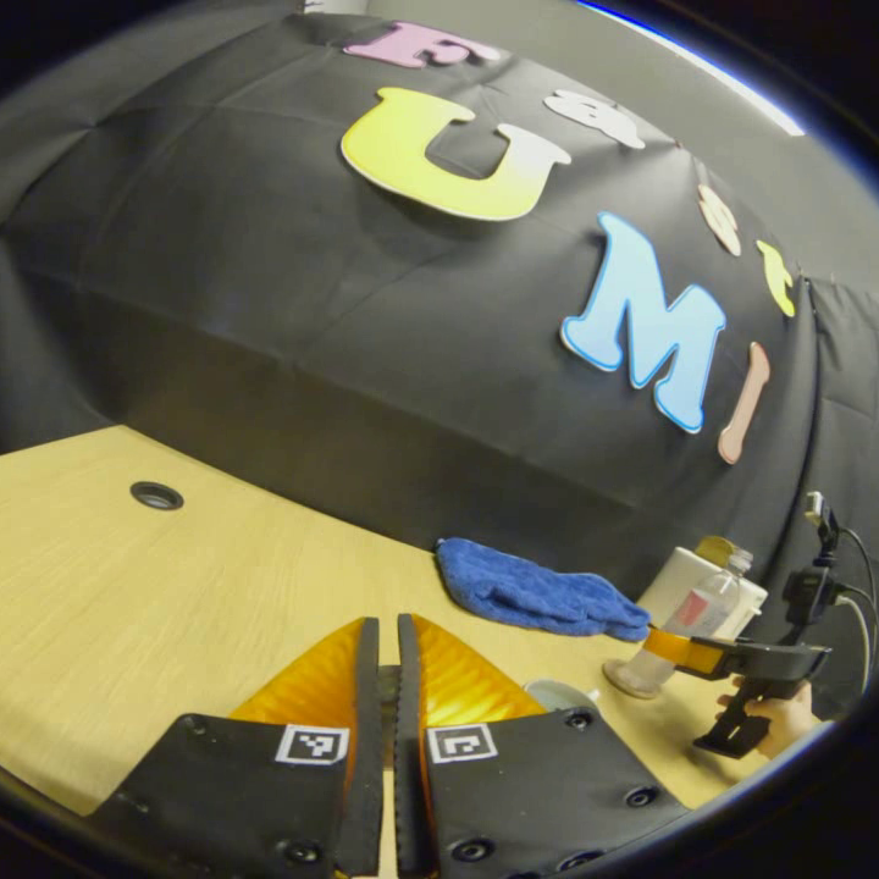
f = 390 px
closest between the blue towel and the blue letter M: the blue towel
